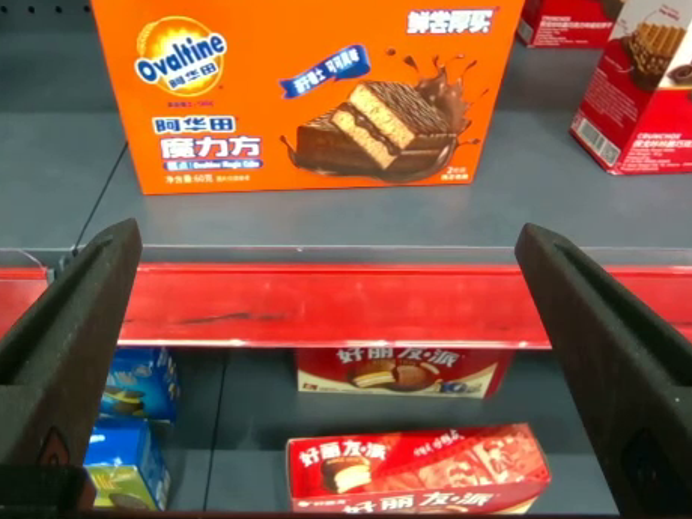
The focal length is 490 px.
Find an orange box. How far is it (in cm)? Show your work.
Position in the image: (297, 84)
Opposite edges: (115, 88), (498, 88)
Size in the image = 498 - 115 = 383 px
Real size: about 17.6 cm
Depth = focal length * real size / size in the image = 490 * 17.6 / 383 = 22.5 cm
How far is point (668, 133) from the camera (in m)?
0.250
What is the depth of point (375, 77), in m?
0.222
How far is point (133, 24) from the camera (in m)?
0.203
